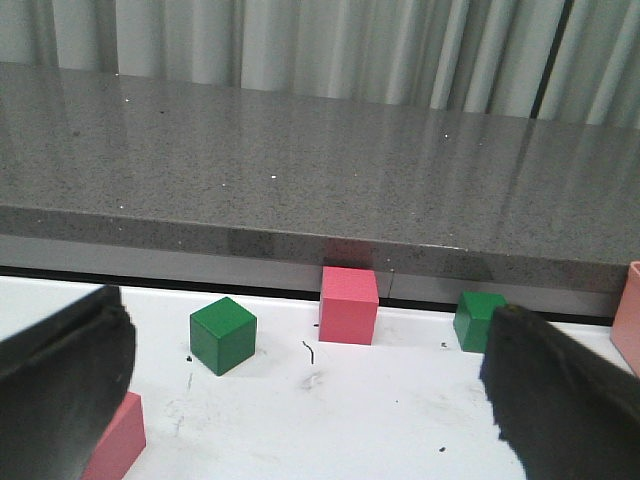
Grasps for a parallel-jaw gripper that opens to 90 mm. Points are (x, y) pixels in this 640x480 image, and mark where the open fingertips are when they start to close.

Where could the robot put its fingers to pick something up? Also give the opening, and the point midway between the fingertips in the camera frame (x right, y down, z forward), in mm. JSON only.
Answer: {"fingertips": [[182, 331], [232, 369]], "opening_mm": 75, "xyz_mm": [-113, 131, 488]}

